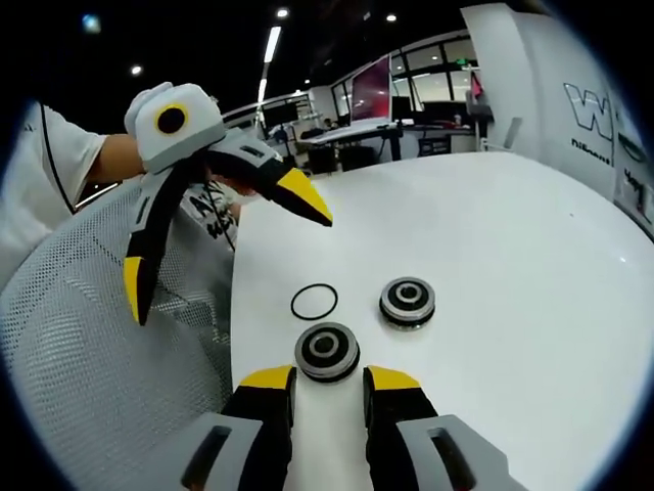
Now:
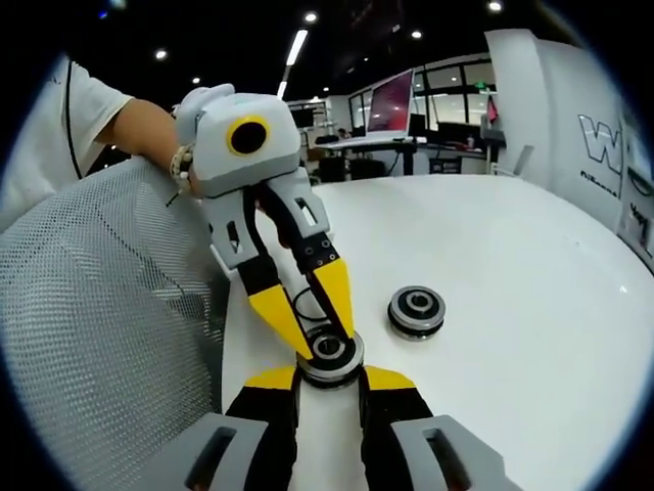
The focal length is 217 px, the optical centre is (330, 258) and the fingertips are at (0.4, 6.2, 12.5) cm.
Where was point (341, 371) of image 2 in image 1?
[336, 367]
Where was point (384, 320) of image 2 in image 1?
[377, 314]
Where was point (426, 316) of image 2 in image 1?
[416, 307]
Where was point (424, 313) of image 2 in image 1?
[414, 304]
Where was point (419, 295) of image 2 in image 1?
[408, 286]
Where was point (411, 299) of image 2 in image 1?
[400, 291]
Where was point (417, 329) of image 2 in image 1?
[409, 320]
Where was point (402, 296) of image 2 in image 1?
[391, 289]
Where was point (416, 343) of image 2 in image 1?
[409, 333]
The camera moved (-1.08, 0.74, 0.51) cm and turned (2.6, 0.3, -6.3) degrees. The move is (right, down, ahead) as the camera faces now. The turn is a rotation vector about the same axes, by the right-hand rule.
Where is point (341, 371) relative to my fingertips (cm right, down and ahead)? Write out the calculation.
Same point in image 1: (336, 367)
Lens distortion: too large to triangulate
Estimated depth ~ 11.1 cm
Right of the camera ~ 0.6 cm
Down from the camera ~ 6.4 cm
From the fingertips = (right, down, depth) - fingertips = (0.6, 6.4, 11.1) - (0.4, 6.2, 12.5) = (0.2, 0.2, -1.4) cm
Between the fingers? yes
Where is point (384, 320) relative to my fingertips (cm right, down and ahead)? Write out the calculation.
Same point in image 1: (377, 314)
Lens distortion: small
With the camera's turn undone = (377, 314) rotated by (-2.6, -0.3, 6.3) degrees = (369, 329)
Shift in x = 369 - 384 = -15 px
Pixels from centre = 369 - 330 = 39 px
Depth = (focal length * move right - pixels from centre * move ahead) / shift = (217 * (-1.08) - 39 * 0.51) / (-15) = (-234.36 - 19.89) / (-15) = -254.25 / (-15) = 16.9 cm
Right of the camera ~ 4.5 cm
Down from the camera ~ 5.1 cm
From the fingertips = (right, down, depth) - fingertips = (4.5, 5.1, 16.9) - (0.4, 6.2, 12.5) = (4.1, -1.1, 4.4) cm
Between the fingers? no
